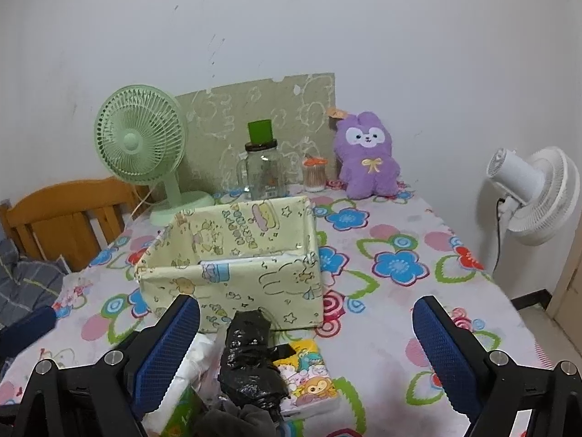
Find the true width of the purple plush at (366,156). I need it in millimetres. About 131 millimetres.
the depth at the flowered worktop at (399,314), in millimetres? Roughly 293 millimetres from the viewpoint.
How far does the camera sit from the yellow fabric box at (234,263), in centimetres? Roughly 25.0 centimetres from the viewpoint.
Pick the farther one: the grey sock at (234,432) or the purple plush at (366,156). The purple plush is further.
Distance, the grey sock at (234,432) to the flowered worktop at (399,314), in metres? Roughly 0.217 metres.
